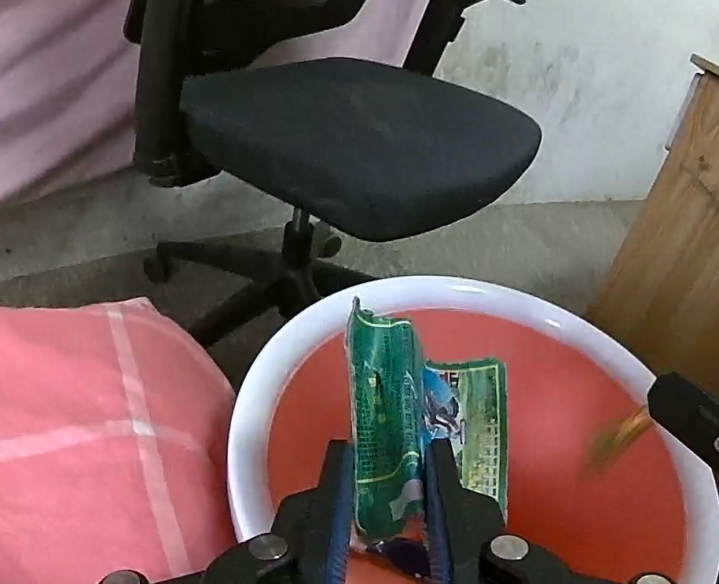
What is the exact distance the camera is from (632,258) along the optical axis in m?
0.641

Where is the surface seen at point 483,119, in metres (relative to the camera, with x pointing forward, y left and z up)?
(0.596, -0.161, 0.230)

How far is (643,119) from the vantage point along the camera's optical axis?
1660mm

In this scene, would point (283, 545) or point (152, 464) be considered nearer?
point (283, 545)

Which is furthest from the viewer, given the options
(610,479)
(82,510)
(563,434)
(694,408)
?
(563,434)

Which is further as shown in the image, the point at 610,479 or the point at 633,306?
the point at 633,306

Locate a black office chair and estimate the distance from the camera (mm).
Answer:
[320, 118], 467 mm

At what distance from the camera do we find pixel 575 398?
0.308 metres

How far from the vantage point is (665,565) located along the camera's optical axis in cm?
18.7

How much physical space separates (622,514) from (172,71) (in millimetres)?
498

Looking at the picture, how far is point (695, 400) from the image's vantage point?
0.120 meters

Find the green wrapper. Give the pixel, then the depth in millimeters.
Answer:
(392, 424), 118 millimeters

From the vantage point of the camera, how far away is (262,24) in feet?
2.201

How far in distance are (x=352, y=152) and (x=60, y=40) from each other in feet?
2.077

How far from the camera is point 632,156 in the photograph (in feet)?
5.847

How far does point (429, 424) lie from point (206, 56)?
699 millimetres

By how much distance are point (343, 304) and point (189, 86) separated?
0.369 m

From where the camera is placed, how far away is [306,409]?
0.253m

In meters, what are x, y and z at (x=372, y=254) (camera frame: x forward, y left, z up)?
(1.191, -0.033, 0.093)
